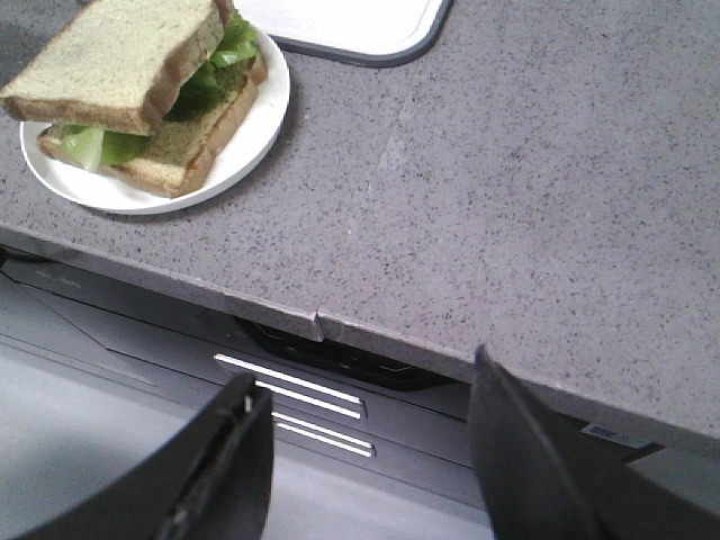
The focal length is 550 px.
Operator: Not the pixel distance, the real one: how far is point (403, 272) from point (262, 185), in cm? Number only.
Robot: 11.2
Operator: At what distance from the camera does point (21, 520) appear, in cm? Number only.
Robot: 107.6
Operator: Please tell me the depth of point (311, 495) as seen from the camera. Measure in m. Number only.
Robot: 1.077
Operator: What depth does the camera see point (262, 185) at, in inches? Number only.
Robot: 14.3
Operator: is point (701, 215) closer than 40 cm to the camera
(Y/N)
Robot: Y
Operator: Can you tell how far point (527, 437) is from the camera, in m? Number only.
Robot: 0.083
